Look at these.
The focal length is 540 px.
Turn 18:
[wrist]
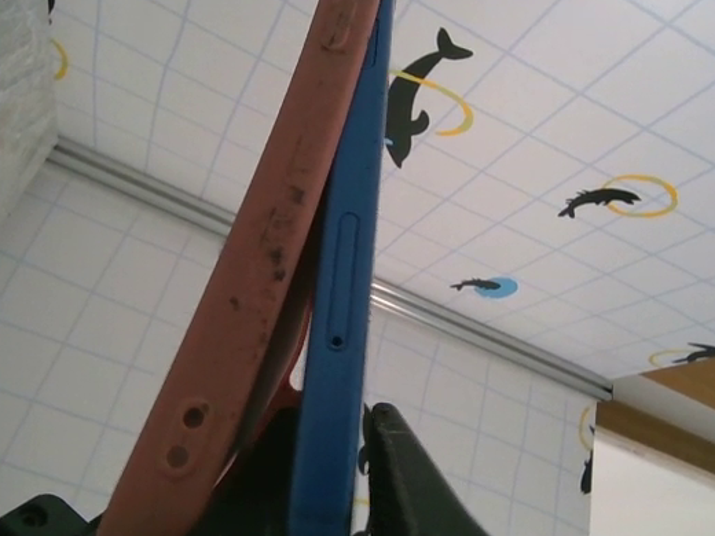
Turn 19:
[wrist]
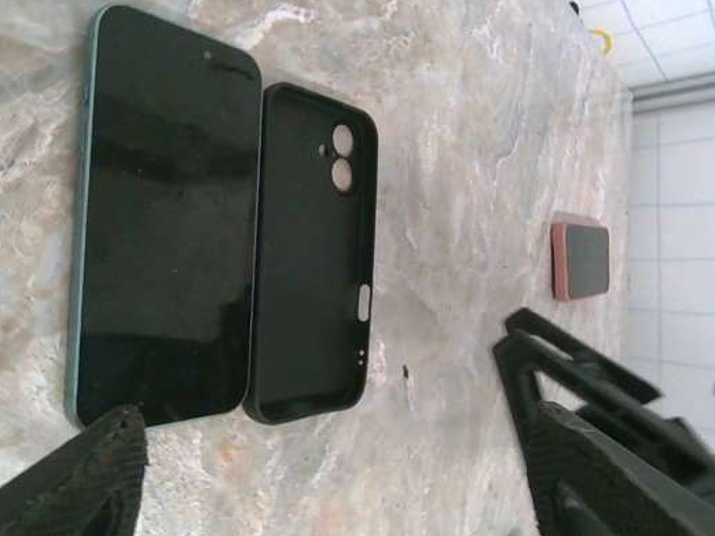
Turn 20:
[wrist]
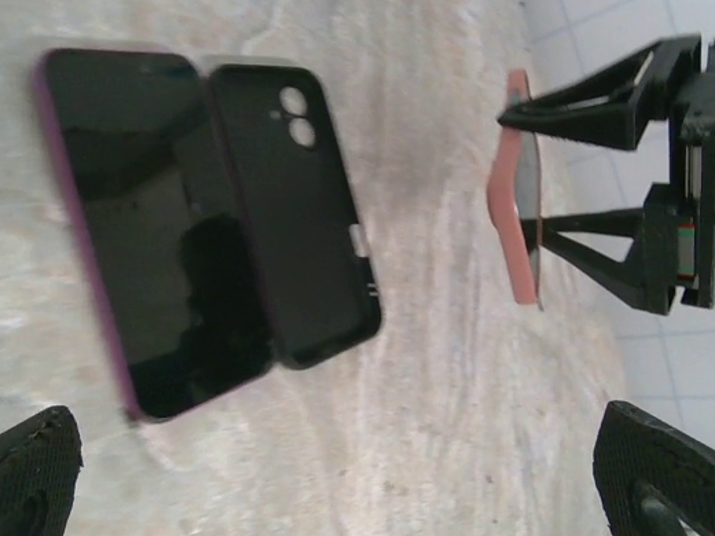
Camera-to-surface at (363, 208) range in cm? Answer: about 31.8 centimeters
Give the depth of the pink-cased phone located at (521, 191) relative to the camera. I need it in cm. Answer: about 26.8 centimeters
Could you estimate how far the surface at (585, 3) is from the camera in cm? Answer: about 58.6 centimeters
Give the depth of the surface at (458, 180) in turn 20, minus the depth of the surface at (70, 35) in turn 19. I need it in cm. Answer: 23.0 centimeters
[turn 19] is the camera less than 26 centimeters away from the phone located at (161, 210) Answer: yep
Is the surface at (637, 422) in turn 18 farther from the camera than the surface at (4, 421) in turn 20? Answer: yep
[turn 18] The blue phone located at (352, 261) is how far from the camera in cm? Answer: about 7.8 centimeters
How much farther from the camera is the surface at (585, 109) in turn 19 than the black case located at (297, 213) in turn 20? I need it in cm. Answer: 31.0 centimeters
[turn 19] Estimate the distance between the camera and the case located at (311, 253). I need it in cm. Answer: about 25.6 centimeters
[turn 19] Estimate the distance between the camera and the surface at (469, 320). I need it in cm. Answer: about 38.2 centimeters
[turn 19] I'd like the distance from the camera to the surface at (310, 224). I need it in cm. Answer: about 25.5 centimeters
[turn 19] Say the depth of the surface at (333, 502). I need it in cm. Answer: about 27.4 centimeters
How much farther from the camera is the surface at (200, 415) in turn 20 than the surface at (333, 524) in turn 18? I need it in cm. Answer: 15.3 centimeters
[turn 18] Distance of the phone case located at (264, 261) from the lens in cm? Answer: about 7.4 centimeters
